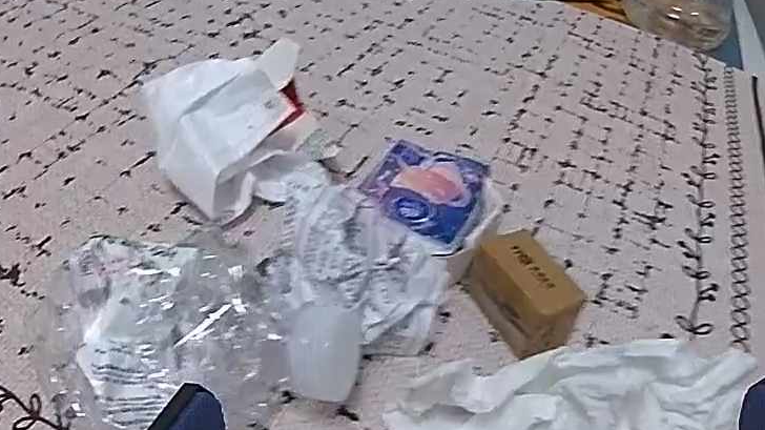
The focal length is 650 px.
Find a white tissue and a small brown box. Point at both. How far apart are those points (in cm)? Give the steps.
White tissue: at (628, 394), depth ≈ 19.2 cm
Small brown box: at (530, 299), depth ≈ 25.3 cm
Offset in the image plane ≈ 3.5 cm
Depth offset = 25.3 - 19.2 = 6.1 cm
Total distance = √(offset in the image plane² + depth offset²) = √(3.5² + 6.1²) = 7.0 cm
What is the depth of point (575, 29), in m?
0.584
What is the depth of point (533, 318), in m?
0.252
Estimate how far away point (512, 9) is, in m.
0.585
